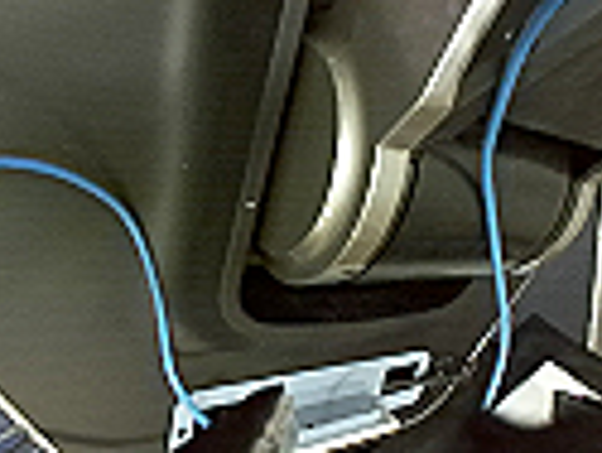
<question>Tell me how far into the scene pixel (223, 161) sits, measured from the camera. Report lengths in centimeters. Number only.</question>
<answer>21.1</answer>
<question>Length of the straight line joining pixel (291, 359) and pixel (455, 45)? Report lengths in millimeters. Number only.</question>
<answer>226</answer>
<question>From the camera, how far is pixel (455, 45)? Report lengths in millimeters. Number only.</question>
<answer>137</answer>
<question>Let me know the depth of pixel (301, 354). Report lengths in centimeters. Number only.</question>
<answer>29.9</answer>
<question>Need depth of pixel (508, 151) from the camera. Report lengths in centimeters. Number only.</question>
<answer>19.7</answer>
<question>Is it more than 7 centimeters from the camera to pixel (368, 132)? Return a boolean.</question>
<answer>true</answer>
